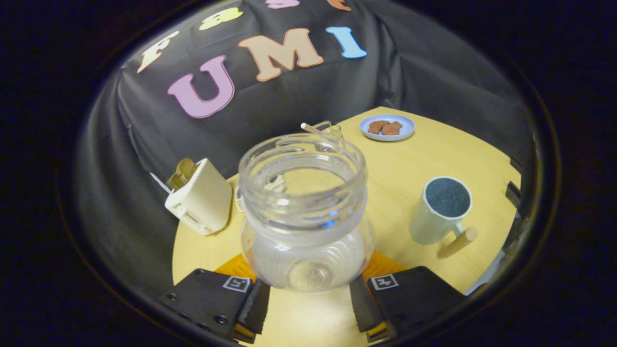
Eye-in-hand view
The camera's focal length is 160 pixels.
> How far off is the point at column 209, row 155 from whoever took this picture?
The distance from the camera to the point at column 209, row 155 is 24.6 in.
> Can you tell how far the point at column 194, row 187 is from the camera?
The point at column 194, row 187 has a depth from the camera of 11.4 in.
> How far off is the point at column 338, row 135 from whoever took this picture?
The camera is separated from the point at column 338, row 135 by 16.4 in.
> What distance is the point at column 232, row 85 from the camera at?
Measured from the camera, the point at column 232, row 85 is 19.3 in away.
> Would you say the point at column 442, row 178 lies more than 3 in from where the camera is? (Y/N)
Y
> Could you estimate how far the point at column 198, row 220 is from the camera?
In camera coordinates, the point at column 198, row 220 has a depth of 12.0 in.
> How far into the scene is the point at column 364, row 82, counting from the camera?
The point at column 364, row 82 appears at a camera distance of 26.2 in.
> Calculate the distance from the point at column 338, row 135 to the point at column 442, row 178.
The vector from the point at column 338, row 135 to the point at column 442, row 178 has a length of 12.0 in.
